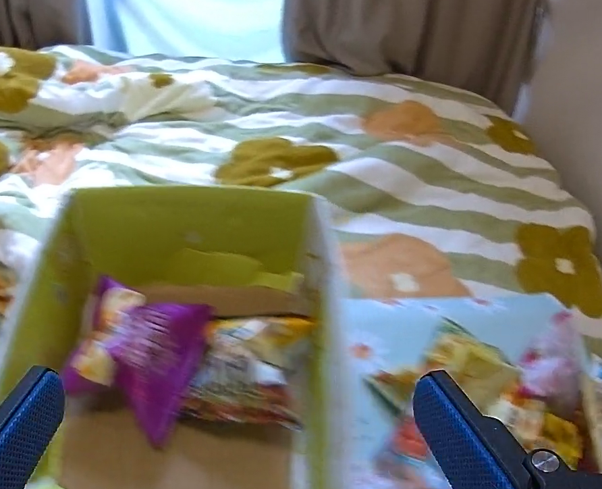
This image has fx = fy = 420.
- Give the depth of pixel (291, 254) relative to the camera.
A) 3441 mm B) 881 mm C) 1741 mm D) 446 mm
- D)
- Camera-to-pixel (183, 452) range?
A) 329 mm B) 165 mm
- A)
- Determine whether pixel (329, 24) is positioned farther from the camera than pixel (509, 422).
A) Yes B) No
- A)
- Pixel (291, 254) is how far from pixel (452, 76)?
A) 769 mm B) 2378 mm C) 1352 mm D) 437 mm
- C)
